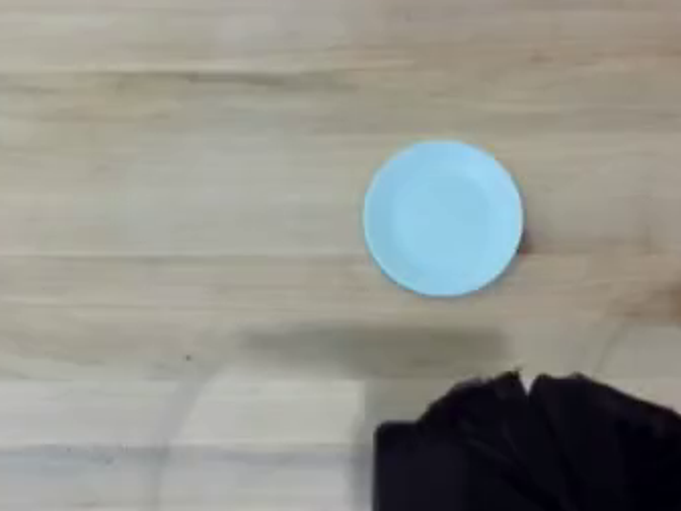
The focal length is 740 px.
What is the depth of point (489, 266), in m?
0.530
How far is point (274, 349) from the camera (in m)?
0.534
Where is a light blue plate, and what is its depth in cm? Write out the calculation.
Pixel: (442, 201)
Endpoints: (363, 219), (521, 219)
Size in pixels = 521 - 363 = 158 px
True size ≈ 11.4 cm
Distance = focal length · true size / size in pixels = 740 · 11.4 / 158 = 53.4 cm
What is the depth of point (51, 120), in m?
0.543
